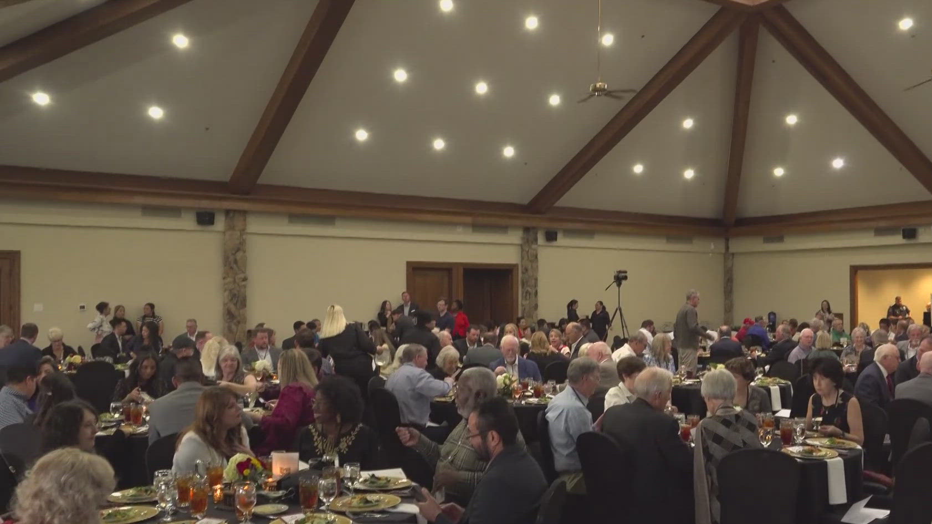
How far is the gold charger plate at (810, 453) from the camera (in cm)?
436.7
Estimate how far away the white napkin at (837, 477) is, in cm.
420.7
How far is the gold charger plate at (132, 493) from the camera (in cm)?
346.9
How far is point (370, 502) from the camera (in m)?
3.281
